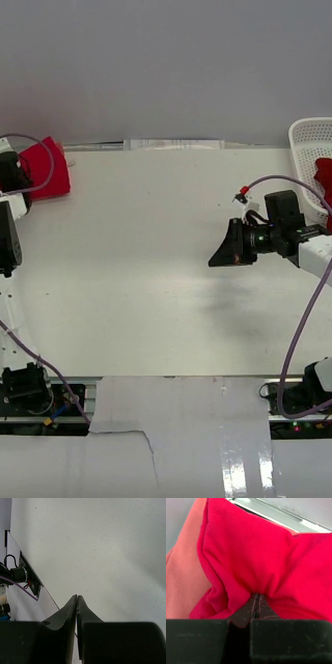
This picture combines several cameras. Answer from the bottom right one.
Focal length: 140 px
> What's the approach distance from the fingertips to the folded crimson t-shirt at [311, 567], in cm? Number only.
2.7
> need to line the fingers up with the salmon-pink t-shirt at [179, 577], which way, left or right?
left
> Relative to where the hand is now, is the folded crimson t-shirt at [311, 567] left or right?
right
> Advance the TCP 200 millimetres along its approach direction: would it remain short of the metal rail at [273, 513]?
no
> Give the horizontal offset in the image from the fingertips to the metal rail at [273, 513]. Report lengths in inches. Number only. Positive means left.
-0.8
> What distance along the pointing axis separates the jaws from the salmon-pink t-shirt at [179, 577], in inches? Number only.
1.0
